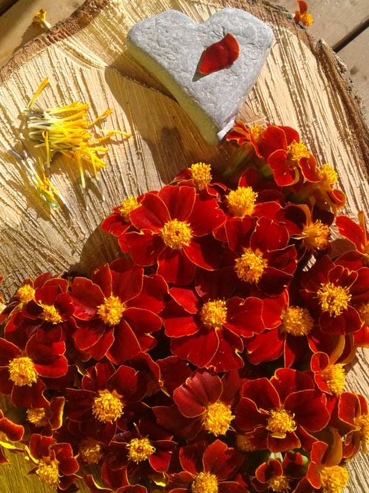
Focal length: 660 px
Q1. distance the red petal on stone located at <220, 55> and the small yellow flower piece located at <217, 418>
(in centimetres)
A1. 14.5 centimetres.

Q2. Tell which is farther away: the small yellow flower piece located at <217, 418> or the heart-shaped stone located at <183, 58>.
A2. The heart-shaped stone.

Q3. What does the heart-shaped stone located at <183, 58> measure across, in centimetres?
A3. 5.5 centimetres.

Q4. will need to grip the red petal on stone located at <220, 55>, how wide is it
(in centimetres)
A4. 1.2 centimetres.

